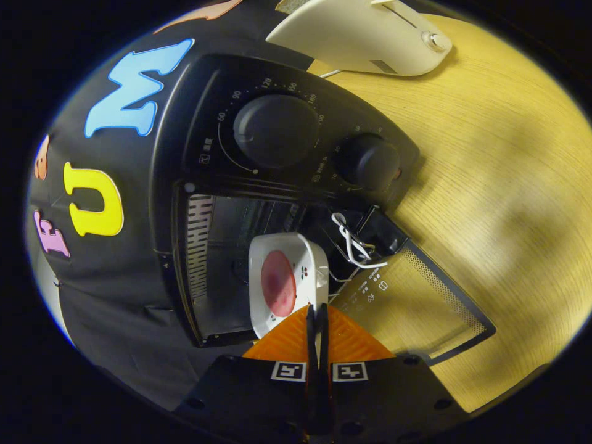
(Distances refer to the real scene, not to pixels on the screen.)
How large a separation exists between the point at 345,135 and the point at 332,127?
0.01 metres

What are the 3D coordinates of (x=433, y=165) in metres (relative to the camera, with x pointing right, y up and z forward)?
(0.123, 0.061, 0.142)

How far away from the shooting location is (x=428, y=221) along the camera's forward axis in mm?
145

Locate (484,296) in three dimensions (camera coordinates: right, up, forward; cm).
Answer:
(14.3, -6.8, 8.8)

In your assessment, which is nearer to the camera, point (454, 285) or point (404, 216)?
point (454, 285)

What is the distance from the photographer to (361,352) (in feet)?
0.24

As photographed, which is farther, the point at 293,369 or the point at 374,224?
the point at 374,224

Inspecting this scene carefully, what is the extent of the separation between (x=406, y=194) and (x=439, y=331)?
0.500 ft

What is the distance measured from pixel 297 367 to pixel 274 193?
0.322ft

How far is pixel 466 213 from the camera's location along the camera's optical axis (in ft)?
0.38

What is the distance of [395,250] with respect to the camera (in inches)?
5.05

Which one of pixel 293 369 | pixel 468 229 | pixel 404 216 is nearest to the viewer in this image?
pixel 293 369

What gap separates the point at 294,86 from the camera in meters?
0.07

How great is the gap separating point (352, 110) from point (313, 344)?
5.73 inches

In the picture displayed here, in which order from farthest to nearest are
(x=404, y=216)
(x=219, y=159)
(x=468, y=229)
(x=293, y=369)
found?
(x=404, y=216)
(x=468, y=229)
(x=219, y=159)
(x=293, y=369)

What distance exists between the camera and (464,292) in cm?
10.3

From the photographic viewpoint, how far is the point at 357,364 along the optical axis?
58mm

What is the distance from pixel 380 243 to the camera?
14.1 cm

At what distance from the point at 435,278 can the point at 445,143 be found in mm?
141

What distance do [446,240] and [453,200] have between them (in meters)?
0.04

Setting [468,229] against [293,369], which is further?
[468,229]

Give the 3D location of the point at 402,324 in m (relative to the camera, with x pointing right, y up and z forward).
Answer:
(0.099, -0.116, 0.147)

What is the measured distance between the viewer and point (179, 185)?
0.09m
